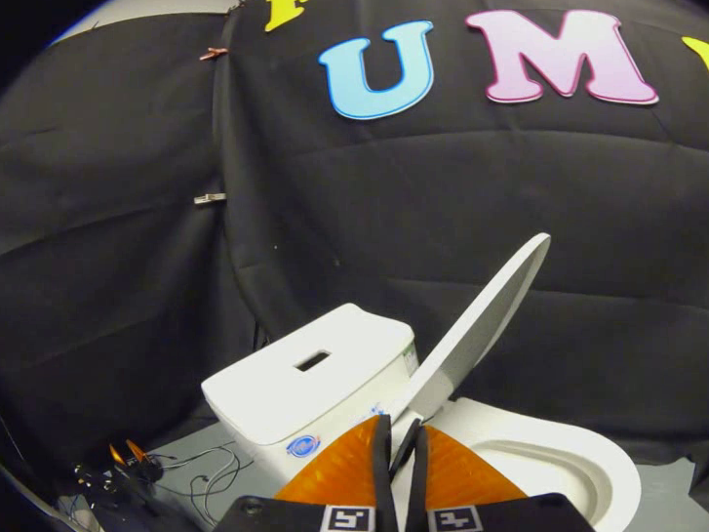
Taking 0.1 meters as the threshold, is the small square marker @ 348,519 beyond it from the camera? -> no
What's the depth of point 536,111 in this frame? In meters, please. Answer in a sentence. -> The depth is 0.470 meters.
How much distance separates the camera from point 179,173? In meters, please. Answer in a sentence. -> It's 0.900 meters away.
If you measured straight from point 328,291 to the small square marker @ 348,519 with a ruler, what would you get? In meters, please. Tell me briefly. -> 0.933 meters or so.
How far are point 204,314 and point 179,173 from each other? In meters, please. Tell me briefly. -> Roughly 0.552 meters.
Are the camera and point 473,143 separated by more than 0.2 meters? -> yes
